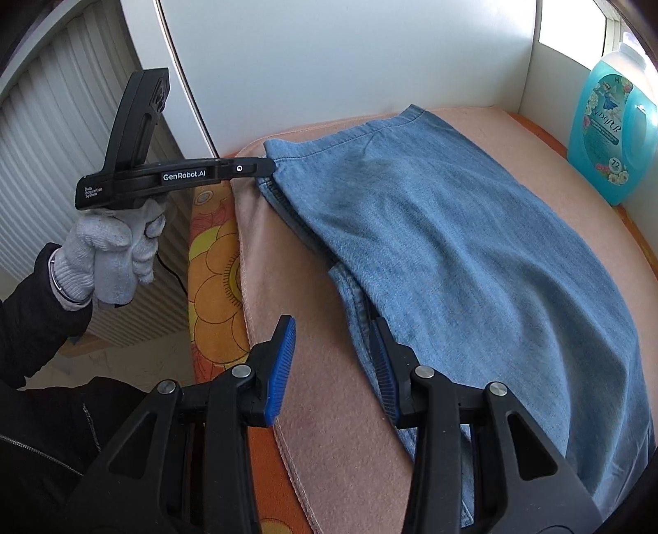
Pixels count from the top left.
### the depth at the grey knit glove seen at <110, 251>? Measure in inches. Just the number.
5.4

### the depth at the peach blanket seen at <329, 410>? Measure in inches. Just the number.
5.1

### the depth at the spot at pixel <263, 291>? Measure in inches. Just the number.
7.0

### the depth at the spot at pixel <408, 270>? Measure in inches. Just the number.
6.7

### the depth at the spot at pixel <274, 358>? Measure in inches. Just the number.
3.4

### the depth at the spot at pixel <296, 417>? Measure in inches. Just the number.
5.0

